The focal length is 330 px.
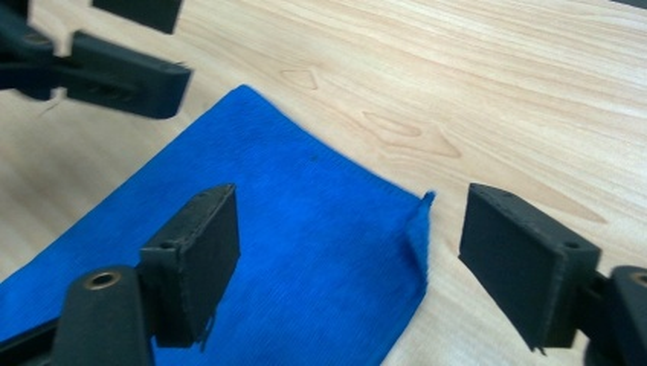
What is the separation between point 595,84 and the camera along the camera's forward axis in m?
0.202

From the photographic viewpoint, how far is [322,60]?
0.233 meters

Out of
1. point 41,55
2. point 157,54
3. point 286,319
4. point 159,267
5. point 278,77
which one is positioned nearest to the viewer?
point 159,267

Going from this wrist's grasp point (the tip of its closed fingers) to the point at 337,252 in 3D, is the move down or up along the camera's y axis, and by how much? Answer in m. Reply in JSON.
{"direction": "down", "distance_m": 0.026}

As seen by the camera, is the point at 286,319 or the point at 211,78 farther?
the point at 211,78

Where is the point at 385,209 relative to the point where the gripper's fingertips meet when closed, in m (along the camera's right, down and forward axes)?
(0.022, 0.007, 0.054)

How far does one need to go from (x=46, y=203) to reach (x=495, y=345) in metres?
0.240

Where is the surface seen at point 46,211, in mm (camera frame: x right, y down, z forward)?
(-156, 16, 185)

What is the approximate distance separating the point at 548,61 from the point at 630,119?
0.059 meters

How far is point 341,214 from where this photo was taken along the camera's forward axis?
167mm

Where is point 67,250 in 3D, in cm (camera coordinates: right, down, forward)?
(-13.1, 3.5, 16.9)

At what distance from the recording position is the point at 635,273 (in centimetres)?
6.1

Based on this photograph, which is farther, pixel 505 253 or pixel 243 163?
pixel 243 163

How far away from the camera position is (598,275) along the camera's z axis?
0.212 feet

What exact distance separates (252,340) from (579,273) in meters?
0.120

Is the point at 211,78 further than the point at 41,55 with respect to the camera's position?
Yes

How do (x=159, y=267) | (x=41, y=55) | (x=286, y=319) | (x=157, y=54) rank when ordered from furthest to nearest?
(x=157, y=54), (x=286, y=319), (x=41, y=55), (x=159, y=267)

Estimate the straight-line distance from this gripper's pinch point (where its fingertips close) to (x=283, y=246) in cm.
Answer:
6.1

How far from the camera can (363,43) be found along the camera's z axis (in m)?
0.240

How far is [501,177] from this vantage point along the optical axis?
0.173m

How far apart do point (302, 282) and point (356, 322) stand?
2.9 centimetres

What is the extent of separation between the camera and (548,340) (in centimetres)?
6.9

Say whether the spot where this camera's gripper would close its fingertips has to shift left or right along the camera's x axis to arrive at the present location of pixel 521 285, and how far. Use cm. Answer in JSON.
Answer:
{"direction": "right", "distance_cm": 3.6}

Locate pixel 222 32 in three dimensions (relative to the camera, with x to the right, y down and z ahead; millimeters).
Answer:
(-79, -118, 260)

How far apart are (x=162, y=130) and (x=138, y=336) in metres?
0.186

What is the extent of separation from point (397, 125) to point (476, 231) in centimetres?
11.6

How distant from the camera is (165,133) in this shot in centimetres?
20.9
